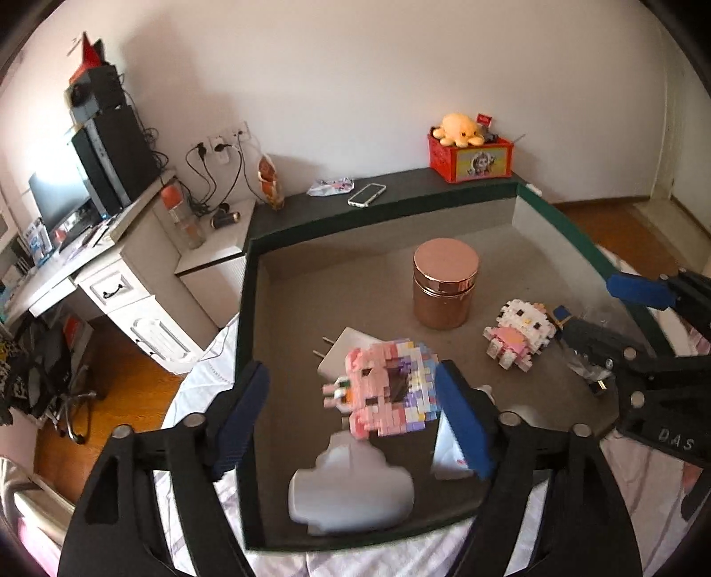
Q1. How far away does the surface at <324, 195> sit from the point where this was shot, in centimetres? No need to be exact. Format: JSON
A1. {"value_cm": 104}

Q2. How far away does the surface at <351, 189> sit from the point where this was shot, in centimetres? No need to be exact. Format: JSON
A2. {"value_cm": 103}

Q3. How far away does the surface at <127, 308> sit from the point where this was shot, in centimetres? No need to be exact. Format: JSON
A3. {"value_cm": 72}

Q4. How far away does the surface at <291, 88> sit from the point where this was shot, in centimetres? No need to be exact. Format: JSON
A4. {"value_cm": 80}

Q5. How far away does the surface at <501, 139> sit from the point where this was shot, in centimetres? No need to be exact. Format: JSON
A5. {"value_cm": 90}

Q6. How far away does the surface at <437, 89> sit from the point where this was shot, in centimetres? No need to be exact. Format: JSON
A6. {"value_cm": 86}

